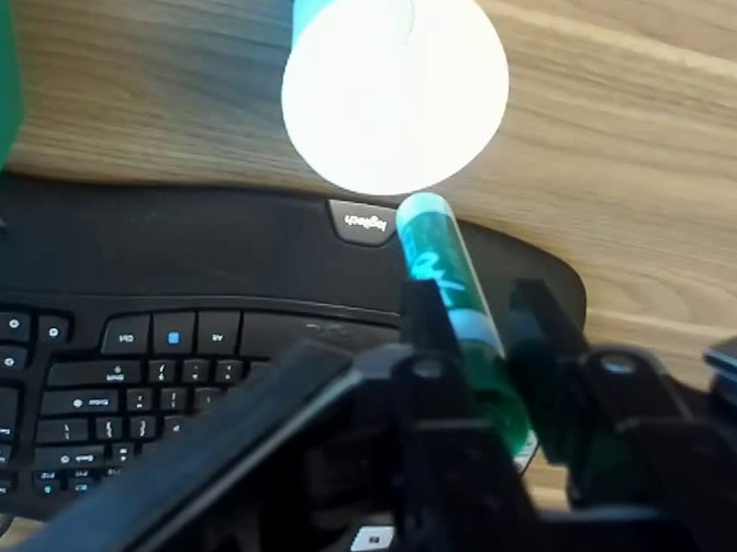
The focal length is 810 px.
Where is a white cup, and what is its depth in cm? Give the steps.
Location: (397, 88)
Opposite edges: (286, 63), (509, 95)
Size in pixels = √((509 - 286)² + (95 - 63)²) = 225 px
Actual size ≈ 8.8 cm
Depth = focal length · actual size / size in pixels = 810 · 8.8 / 225 = 31.7 cm
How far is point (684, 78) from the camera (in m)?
0.441
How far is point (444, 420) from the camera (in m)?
0.109
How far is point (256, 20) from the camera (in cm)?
39.3
